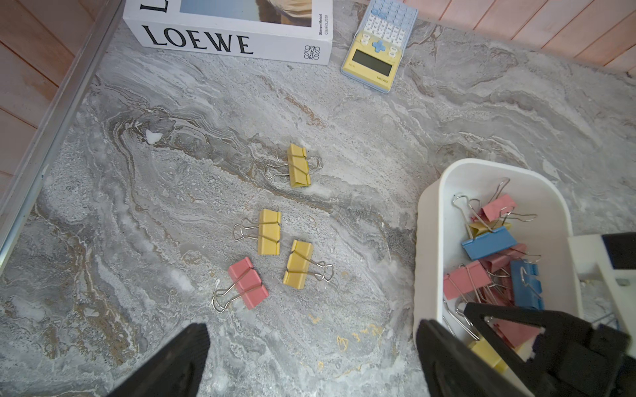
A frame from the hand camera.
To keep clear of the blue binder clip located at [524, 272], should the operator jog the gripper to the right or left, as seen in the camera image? left
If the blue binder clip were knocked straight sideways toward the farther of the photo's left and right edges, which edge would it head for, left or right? left
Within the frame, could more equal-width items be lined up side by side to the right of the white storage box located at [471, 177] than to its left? no
